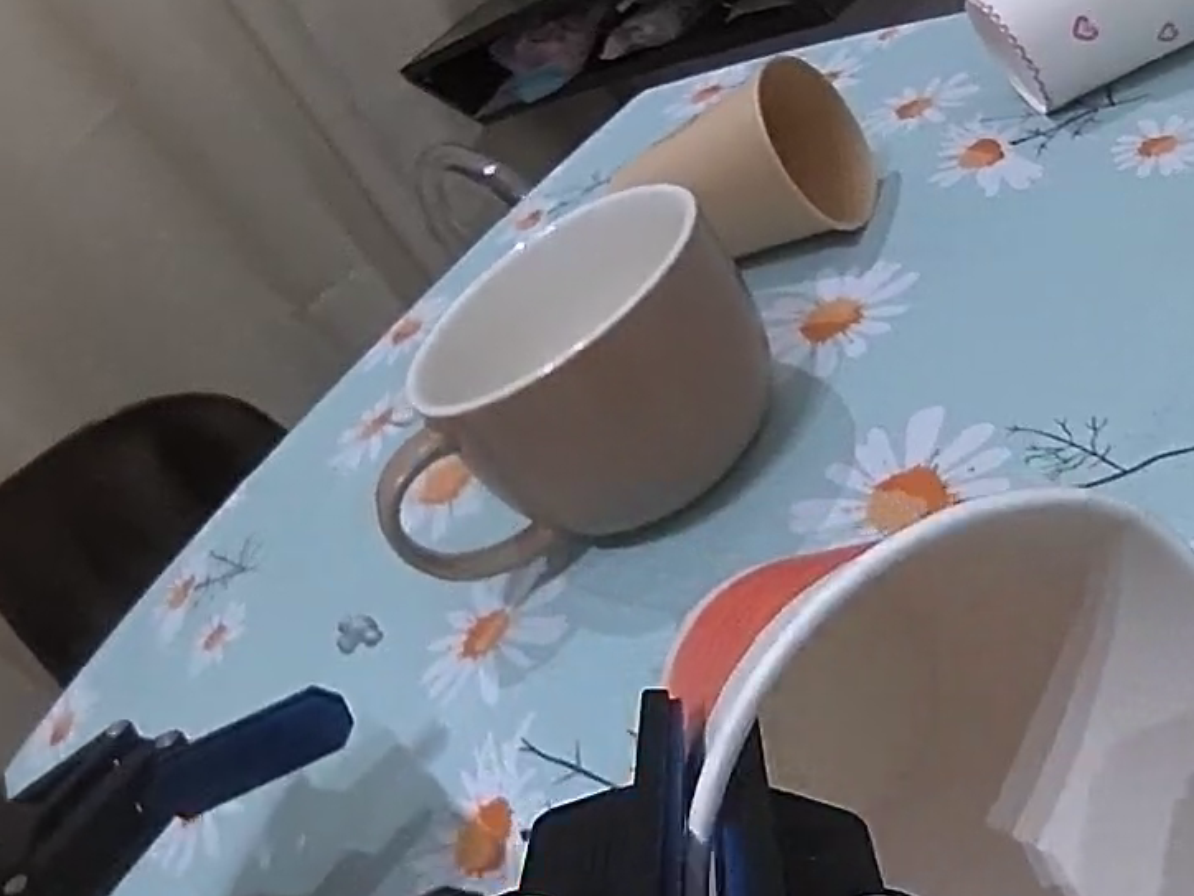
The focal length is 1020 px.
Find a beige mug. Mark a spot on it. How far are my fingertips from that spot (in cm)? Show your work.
Where the fingertips would meet: at (678, 753), depth: about 12.9 cm
Beige mug: at (780, 165), depth: about 32.8 cm
Ahead = object depth - fingertip depth = 32.8 - 12.9 = 19.9 cm
Right of the fingertips: about 3.6 cm
Down from the fingertips: about -13.9 cm
Total distance = sqrt(ahead^2 + right^2 + down^2) = sqrt(19.9^2 + 3.6^2 + (-13.9)^2) = 24.5 cm
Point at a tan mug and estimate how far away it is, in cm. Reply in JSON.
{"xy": [597, 381], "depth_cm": 24.8}
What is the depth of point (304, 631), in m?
0.367
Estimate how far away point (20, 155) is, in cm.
96.3
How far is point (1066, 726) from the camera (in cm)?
13.1
